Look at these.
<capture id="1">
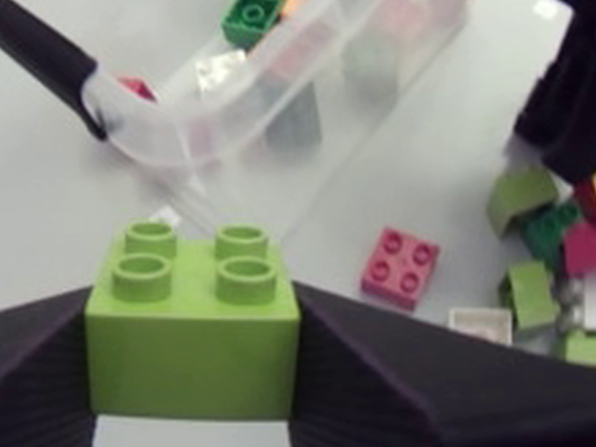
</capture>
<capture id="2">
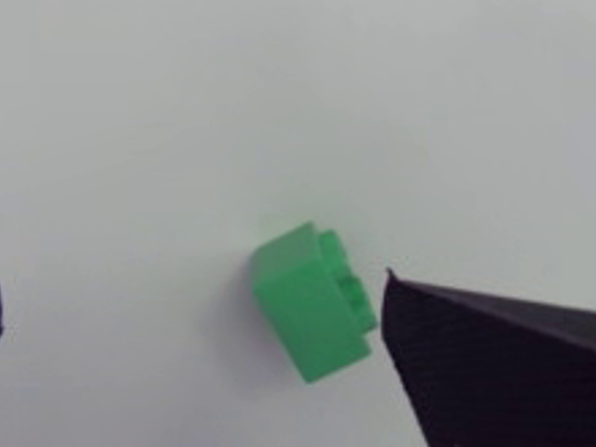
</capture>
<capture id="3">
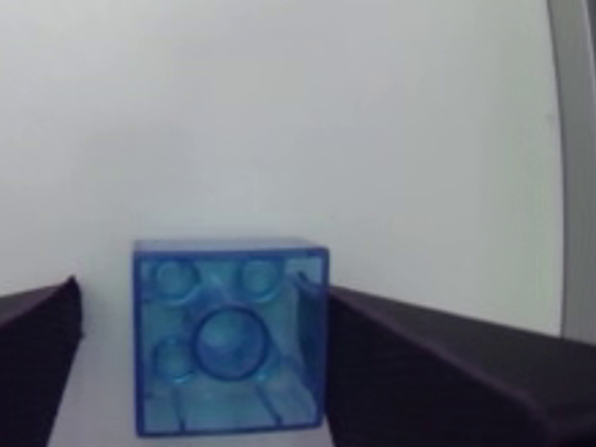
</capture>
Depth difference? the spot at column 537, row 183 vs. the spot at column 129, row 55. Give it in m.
Approx. 0.03 m
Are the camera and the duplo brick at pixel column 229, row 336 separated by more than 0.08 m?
Yes
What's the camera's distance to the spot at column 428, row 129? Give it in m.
Approx. 0.13 m
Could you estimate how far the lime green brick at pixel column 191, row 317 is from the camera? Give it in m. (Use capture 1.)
Approx. 0.09 m
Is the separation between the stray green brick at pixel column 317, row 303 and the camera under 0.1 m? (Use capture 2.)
No
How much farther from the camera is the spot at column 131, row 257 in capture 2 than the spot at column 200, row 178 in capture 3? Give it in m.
0.06 m
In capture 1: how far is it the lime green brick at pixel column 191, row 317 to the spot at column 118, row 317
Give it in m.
Approx. 0.01 m
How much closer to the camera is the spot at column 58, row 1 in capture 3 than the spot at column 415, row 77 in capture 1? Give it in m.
0.26 m
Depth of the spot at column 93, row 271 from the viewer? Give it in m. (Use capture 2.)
Approx. 0.18 m
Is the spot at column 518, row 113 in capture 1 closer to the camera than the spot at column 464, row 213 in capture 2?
No
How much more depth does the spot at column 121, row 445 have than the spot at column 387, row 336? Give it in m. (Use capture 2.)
Approx. 0.08 m
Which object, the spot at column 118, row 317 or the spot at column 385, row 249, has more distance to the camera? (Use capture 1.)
The spot at column 385, row 249
